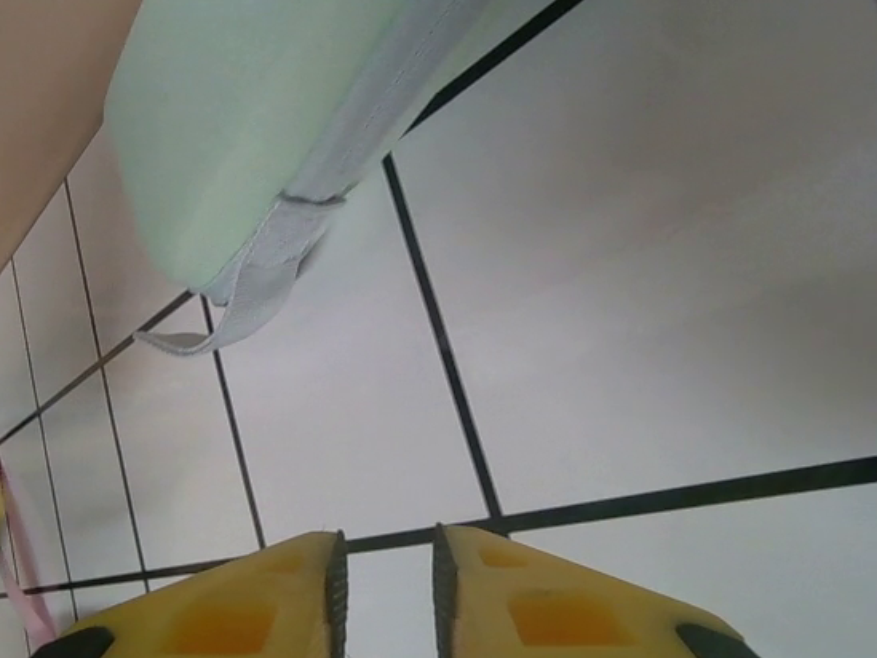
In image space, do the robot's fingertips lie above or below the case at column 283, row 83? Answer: below
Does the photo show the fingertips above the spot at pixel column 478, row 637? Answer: yes
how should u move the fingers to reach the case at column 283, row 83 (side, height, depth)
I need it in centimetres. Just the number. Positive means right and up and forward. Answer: [-2.1, 6.0, 6.5]
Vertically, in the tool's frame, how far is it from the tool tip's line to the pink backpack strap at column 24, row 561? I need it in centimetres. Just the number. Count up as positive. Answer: -24.3
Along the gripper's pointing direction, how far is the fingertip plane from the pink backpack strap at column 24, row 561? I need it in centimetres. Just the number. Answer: 22.6
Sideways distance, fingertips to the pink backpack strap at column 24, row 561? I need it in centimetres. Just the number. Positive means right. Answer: -23.1
